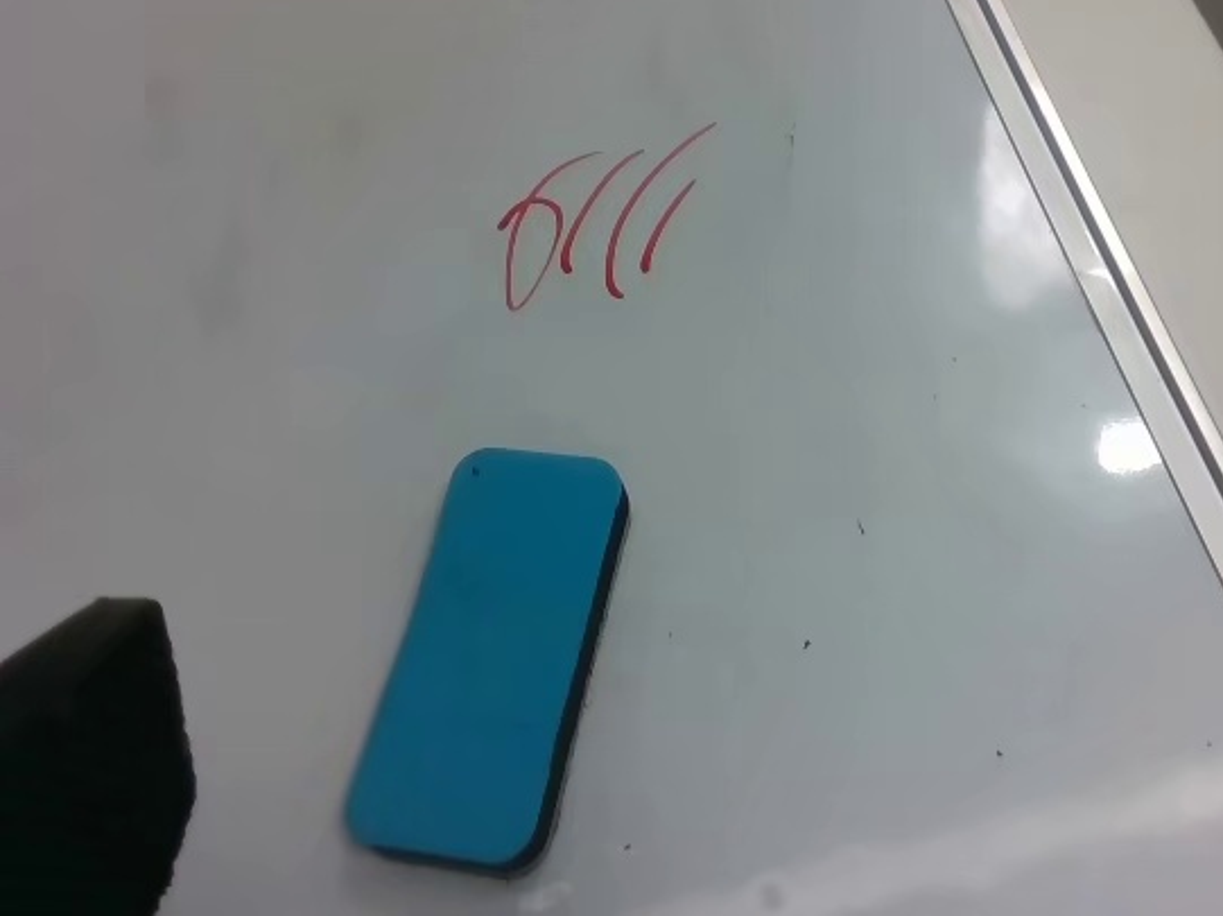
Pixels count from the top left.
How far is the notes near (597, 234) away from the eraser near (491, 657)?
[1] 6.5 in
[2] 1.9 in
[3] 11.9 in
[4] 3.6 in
1
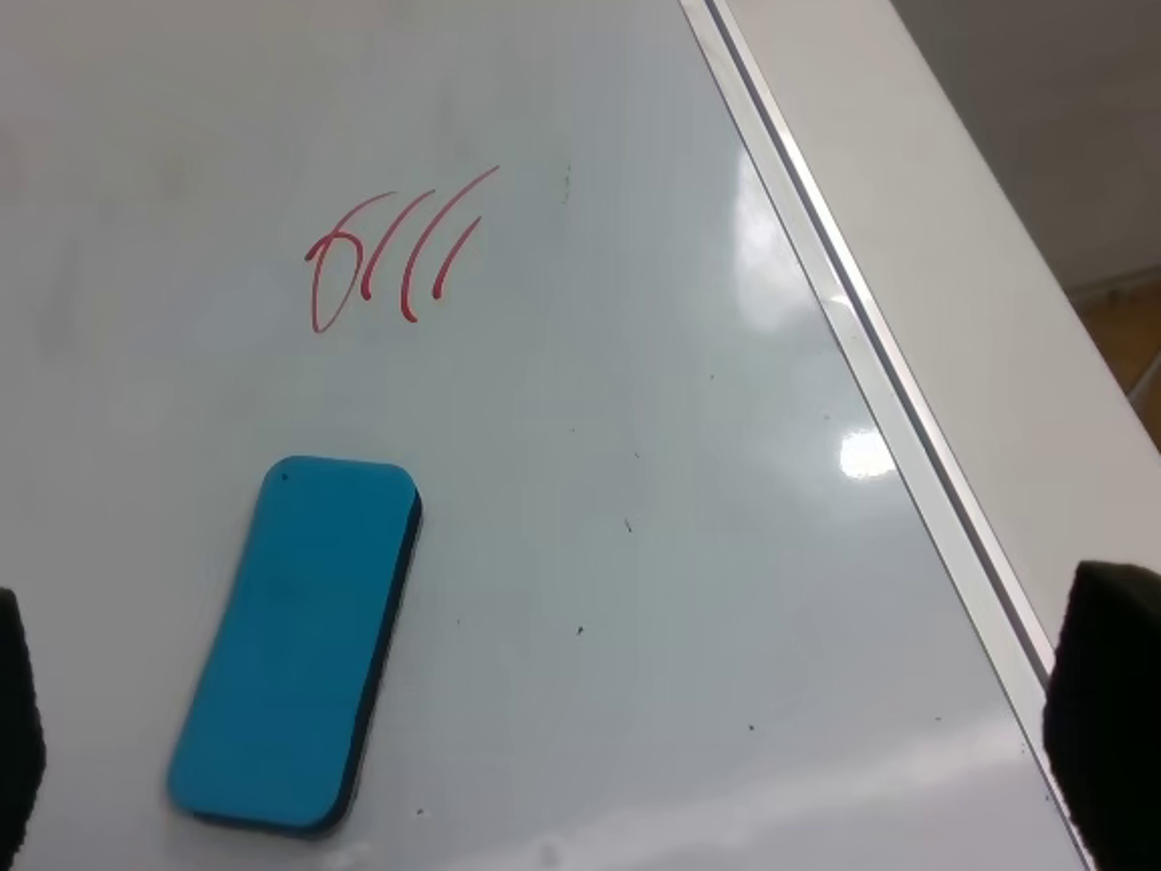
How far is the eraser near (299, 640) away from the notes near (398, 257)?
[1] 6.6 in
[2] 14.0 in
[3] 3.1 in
1
